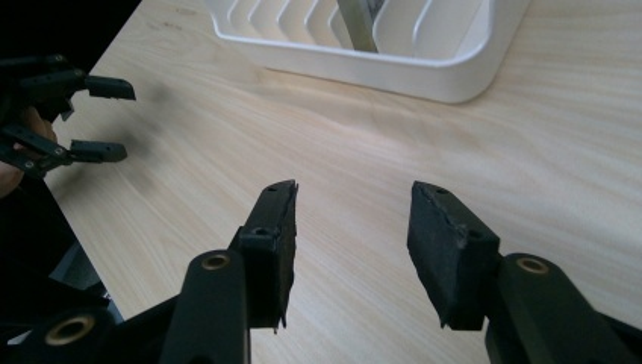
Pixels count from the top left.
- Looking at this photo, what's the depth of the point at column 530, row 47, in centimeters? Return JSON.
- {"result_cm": 19.9}
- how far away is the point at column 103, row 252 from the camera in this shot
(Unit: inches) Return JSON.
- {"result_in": 12.8}
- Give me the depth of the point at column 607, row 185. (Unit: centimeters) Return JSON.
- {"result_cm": 15.8}
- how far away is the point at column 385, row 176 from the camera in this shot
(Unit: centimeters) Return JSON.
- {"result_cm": 21.4}
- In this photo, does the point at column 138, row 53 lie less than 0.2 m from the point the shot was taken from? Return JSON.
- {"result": false}
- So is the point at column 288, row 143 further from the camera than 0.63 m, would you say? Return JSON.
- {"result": false}
